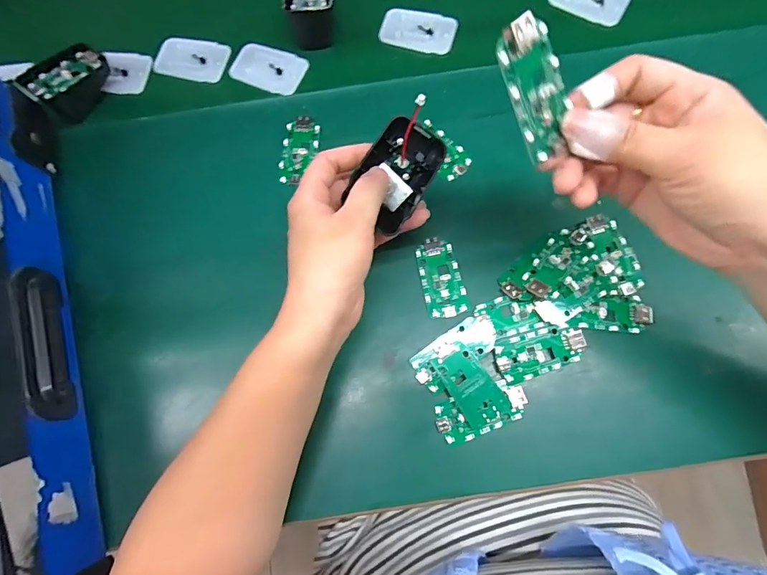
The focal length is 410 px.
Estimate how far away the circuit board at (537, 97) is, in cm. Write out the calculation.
Endpoints: (513, 19), (557, 154)
True span ≈ 6.7 cm
Apparent span = √((557 - 513)² + (154 - 19)²) = 142 px
Distance from the camera = focal length · true span / apparent span = 410 · 6.7 / 142 = 19.3 cm
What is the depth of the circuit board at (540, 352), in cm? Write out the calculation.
Endpoints: (493, 365), (586, 341)
True span ≈ 7.0 cm
Apparent span = √((586 - 493)² + (365 - 341)²) = 96 px
Distance from the camera = focal length · true span / apparent span = 410 · 7.0 / 96 = 29.9 cm
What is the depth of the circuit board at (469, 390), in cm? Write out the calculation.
Endpoints: (449, 354), (495, 419)
True span ≈ 5.7 cm
Apparent span = √((495 - 449)² + (419 - 354)²) = 80 px
Distance from the camera = focal length · true span / apparent span = 410 · 5.7 / 80 = 29.2 cm
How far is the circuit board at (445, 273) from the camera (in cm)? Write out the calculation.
Endpoints: (433, 237), (450, 317)
True span ≈ 6.4 cm
Apparent span = √((450 - 433)² + (317 - 237)²) = 82 px
Distance from the camera = focal length · true span / apparent span = 410 · 6.4 / 82 = 32.0 cm
